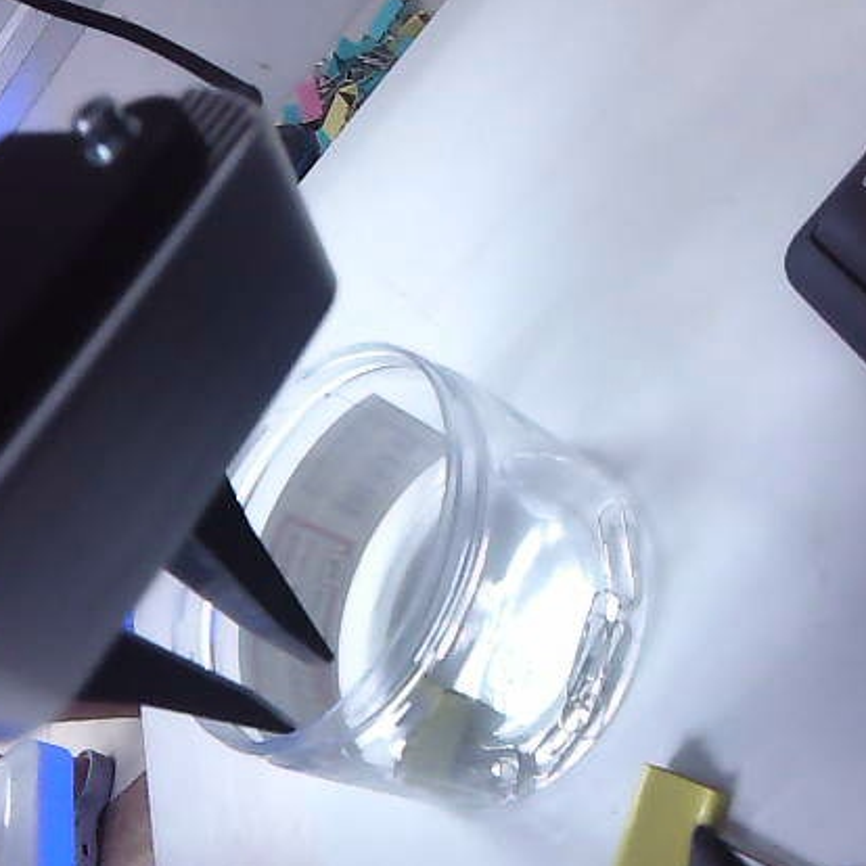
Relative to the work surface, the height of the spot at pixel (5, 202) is 16.5 cm.
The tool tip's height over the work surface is 11.9 cm.
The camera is 18.5 cm above the work surface.
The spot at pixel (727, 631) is 0.0 cm above the work surface.
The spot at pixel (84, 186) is 16.1 cm above the work surface.
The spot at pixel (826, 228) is 1.8 cm above the work surface.
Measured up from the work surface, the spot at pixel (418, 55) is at 0.0 cm.
